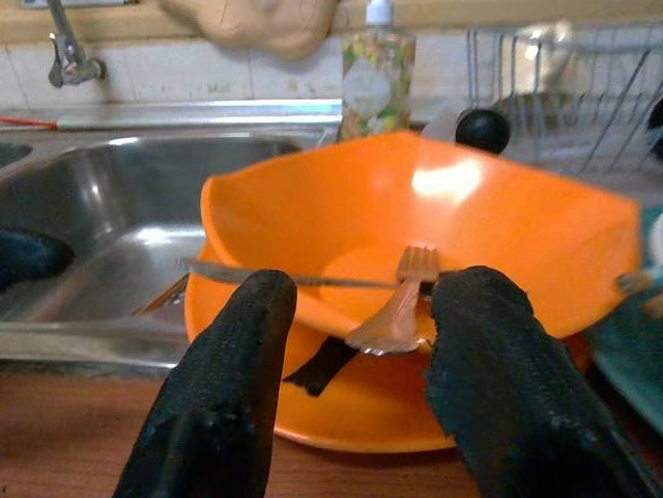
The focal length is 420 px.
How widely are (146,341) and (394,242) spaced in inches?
6.19

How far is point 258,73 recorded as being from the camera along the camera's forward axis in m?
0.58

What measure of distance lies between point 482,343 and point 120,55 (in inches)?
27.12

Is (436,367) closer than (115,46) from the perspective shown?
Yes

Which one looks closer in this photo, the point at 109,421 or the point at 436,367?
the point at 436,367

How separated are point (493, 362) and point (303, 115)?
0.54 meters

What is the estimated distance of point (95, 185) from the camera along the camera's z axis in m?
0.56

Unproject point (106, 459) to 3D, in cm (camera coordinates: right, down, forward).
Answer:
(-8.9, 8.4, 16.3)

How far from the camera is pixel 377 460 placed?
155 mm

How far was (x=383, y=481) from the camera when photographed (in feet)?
0.49

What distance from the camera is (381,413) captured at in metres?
0.16

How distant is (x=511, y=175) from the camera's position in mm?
249

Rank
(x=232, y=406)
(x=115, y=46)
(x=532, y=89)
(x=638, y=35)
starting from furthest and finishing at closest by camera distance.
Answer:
(x=115, y=46) → (x=638, y=35) → (x=532, y=89) → (x=232, y=406)

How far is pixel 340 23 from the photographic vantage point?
1.786 feet

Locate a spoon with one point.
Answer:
(385, 324)

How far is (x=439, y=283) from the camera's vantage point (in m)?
0.10

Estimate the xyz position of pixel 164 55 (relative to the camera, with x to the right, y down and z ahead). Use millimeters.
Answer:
(-239, -272, 591)

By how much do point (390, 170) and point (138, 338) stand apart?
18.3 cm
